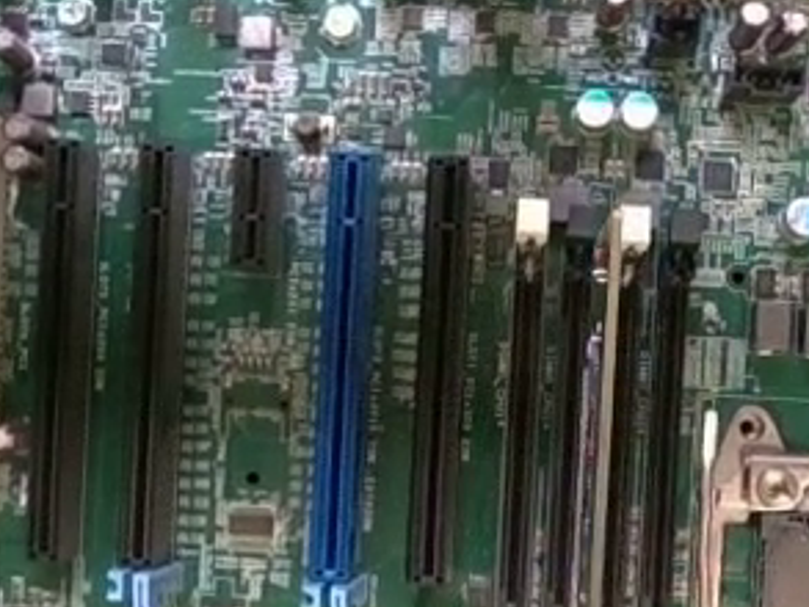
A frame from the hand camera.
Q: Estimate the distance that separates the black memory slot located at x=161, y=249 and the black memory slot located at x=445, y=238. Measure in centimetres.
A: 5.9 centimeters
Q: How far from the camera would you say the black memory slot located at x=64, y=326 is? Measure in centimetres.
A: 22.8 centimeters
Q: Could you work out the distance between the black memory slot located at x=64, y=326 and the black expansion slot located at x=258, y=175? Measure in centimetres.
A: 5.2 centimeters
